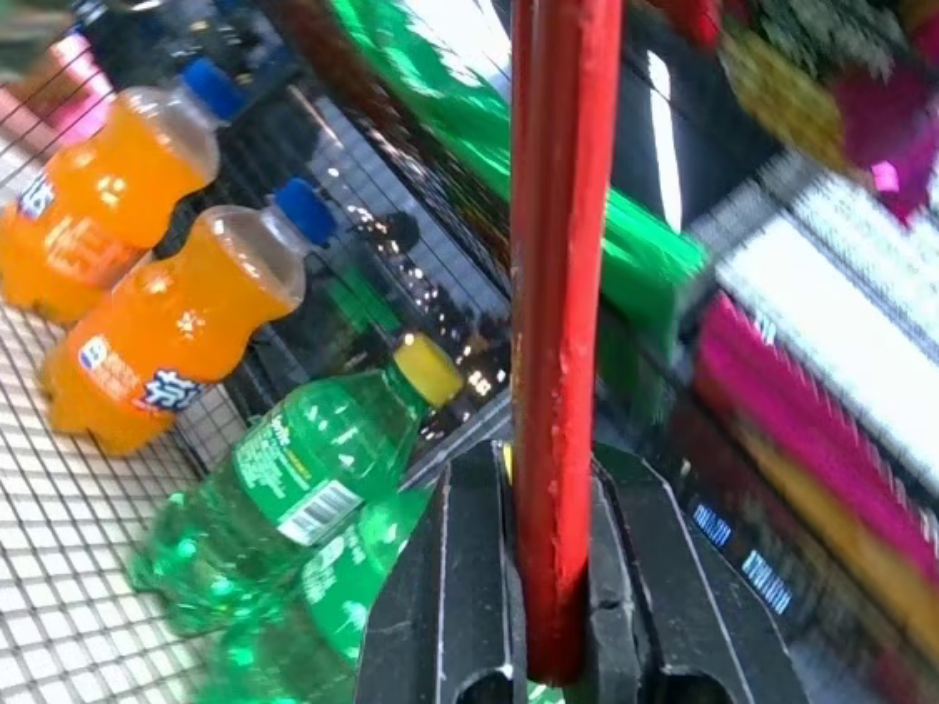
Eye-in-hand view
How long is the bottle at [89, 217] at its longest point? Measure in cm.

16.2

How far off is the bottle at [89, 217] from whoever took this picture? Measure in cm.

32.5

